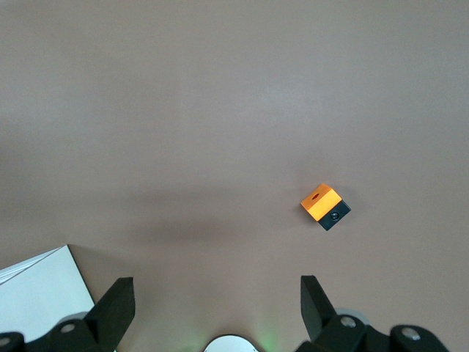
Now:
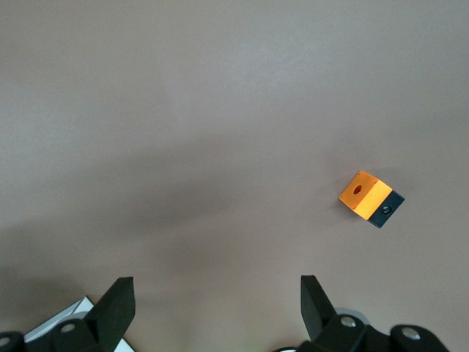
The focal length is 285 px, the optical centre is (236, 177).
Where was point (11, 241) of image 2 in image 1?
[18, 182]
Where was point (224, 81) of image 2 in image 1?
[225, 88]
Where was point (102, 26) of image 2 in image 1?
[140, 28]
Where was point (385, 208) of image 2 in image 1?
[333, 214]
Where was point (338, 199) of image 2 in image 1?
[299, 204]
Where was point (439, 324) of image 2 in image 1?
hidden
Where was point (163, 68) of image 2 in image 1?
[179, 68]
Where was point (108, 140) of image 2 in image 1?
[122, 115]
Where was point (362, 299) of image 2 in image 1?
hidden
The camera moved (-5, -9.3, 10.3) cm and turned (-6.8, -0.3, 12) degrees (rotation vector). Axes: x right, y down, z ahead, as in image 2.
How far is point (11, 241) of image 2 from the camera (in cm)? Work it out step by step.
In image 1: (18, 182)
Lens distortion: small
Without the rotation = (18, 182) rotated by (6.8, 0.3, -12) degrees = (24, 193)
Parallax in y = 193 - 241 = -48 px
Pixels from centre = 193 - 177 = 16 px
Depth = (focal length · move down - pixels from centre · move ahead) / parallax = (285 · (-9.3) - 16 · 10.3) / (-48) = (-2650.5 - 164.8) / (-48) = -2815.3 / (-48) = 58.7 cm
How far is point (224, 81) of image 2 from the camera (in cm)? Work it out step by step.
In image 1: (225, 88)
Lens distortion: small
Without the rotation = (225, 88) rotated by (6.8, 0.3, -12) degrees = (203, 54)
Parallax in y = 54 - 81 = -27 px
Pixels from centre = 54 - 177 = -123 px
Depth = (focal length · move down - pixels from centre · move ahead) / parallax = (285 · (-9.3) - (-123) · 10.3) / (-27) = (-2650.5 - (-1266.9)) / (-27) = -1383.6 / (-27) = 51.2 cm
